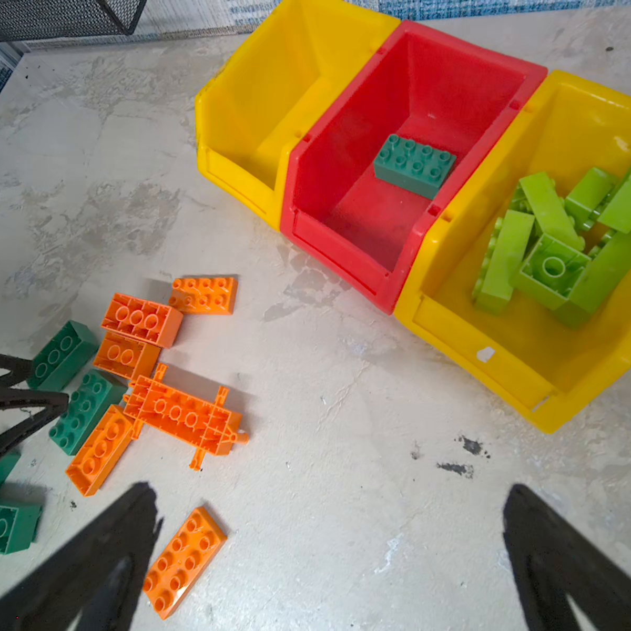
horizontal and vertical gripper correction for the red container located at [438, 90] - Right by 9 centimeters, up by 11 centimeters.
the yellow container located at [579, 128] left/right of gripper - Right.
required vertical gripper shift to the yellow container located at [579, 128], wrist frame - Up by 8 centimeters.
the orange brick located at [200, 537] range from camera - 26 centimeters.
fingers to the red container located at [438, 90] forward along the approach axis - 28 centimeters.
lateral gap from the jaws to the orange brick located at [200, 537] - Left by 9 centimeters.
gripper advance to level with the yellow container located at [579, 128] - 20 centimeters.
